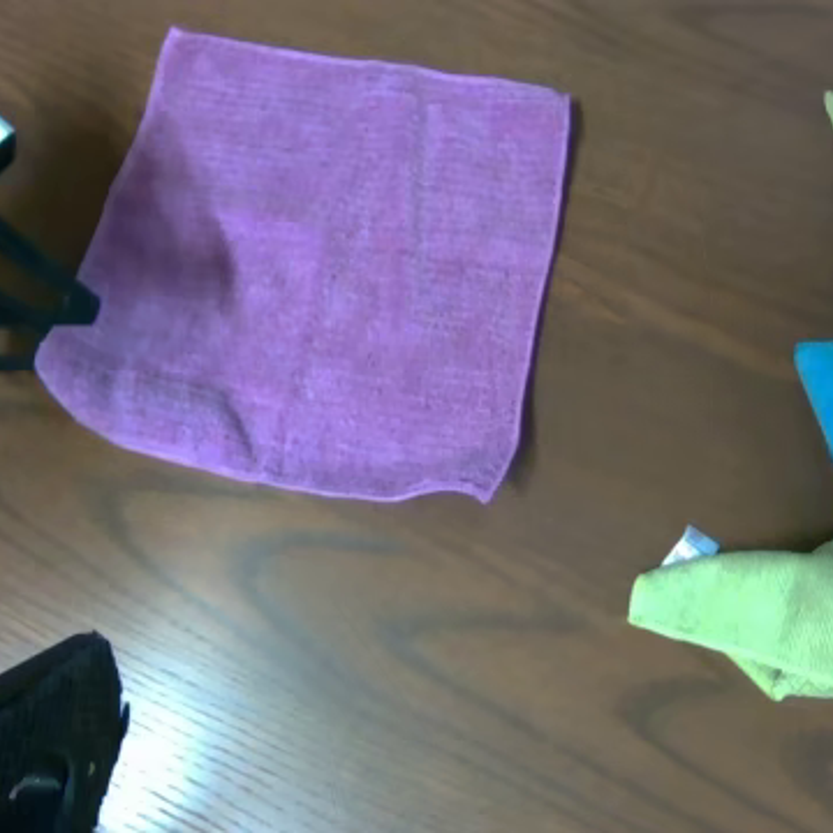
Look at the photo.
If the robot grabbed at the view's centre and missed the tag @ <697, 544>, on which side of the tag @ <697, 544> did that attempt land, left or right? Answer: Left.
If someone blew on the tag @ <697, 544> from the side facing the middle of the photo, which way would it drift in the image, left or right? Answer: Right.
